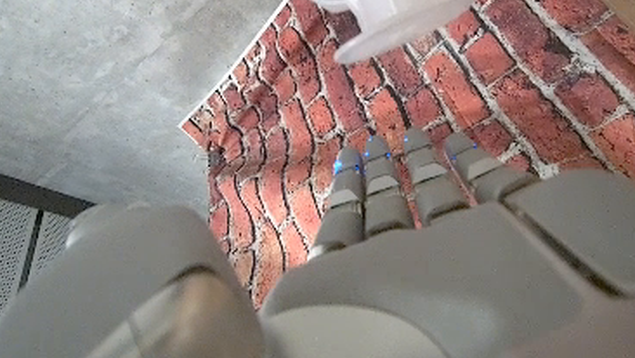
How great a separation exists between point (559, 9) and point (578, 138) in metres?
0.221

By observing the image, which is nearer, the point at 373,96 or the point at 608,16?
the point at 608,16

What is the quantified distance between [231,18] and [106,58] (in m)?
0.348

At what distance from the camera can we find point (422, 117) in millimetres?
717

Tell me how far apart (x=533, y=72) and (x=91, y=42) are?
3.310ft

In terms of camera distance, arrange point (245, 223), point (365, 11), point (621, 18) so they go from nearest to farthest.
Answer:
point (365, 11), point (621, 18), point (245, 223)

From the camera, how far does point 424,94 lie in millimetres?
734

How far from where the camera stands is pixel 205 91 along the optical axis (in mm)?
1165

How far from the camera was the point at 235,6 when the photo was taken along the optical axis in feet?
3.134

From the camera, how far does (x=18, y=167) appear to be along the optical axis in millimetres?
1263

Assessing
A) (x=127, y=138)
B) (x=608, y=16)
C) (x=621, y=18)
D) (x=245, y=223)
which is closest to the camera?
(x=621, y=18)

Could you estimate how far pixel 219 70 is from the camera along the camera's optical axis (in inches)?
43.66

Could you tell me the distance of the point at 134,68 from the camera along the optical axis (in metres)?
1.053

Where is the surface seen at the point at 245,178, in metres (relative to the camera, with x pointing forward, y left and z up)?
(0.907, 0.168, 0.005)

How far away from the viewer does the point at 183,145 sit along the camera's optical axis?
1.339 meters

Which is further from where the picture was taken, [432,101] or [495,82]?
[432,101]

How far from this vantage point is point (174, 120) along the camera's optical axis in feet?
4.062

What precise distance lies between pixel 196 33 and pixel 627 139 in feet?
3.075

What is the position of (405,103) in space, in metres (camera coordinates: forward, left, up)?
(0.756, -0.175, 0.140)

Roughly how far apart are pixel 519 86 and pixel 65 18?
1.001 m

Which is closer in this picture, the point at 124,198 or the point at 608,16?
the point at 608,16

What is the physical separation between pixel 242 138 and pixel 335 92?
1.025 feet

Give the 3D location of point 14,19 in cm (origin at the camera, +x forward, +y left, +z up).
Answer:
(88.2, 70.7, 34.3)
